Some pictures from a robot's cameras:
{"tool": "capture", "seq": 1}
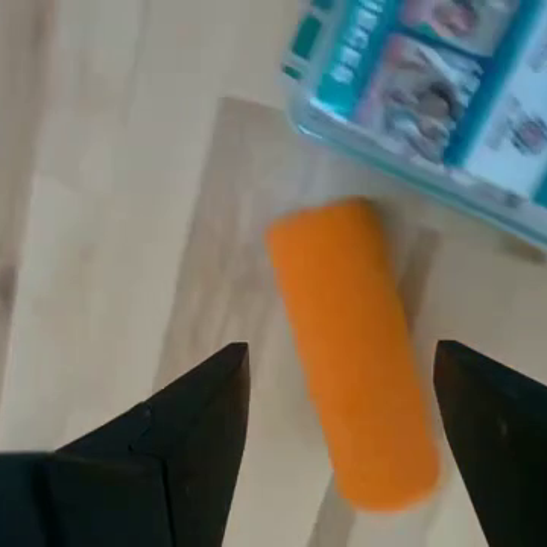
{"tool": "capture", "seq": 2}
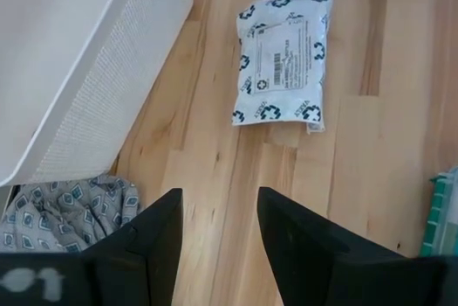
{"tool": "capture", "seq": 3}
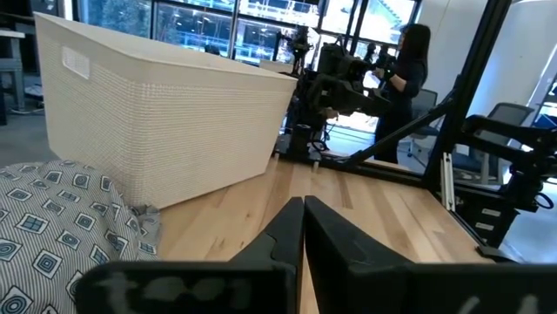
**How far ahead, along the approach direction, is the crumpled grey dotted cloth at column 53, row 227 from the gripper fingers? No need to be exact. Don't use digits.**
four inches

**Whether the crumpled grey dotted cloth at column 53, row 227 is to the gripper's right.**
no

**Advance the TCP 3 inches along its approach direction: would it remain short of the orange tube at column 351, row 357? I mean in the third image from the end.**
no

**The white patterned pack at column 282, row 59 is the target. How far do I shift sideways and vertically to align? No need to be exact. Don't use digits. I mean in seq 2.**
right by four inches, up by two inches

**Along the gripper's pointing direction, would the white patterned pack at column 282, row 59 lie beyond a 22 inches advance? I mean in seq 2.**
no

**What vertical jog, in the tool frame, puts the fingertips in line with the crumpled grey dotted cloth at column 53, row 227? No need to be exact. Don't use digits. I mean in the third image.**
down by three inches

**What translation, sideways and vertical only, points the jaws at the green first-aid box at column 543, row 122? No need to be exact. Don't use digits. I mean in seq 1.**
right by two inches, up by two inches

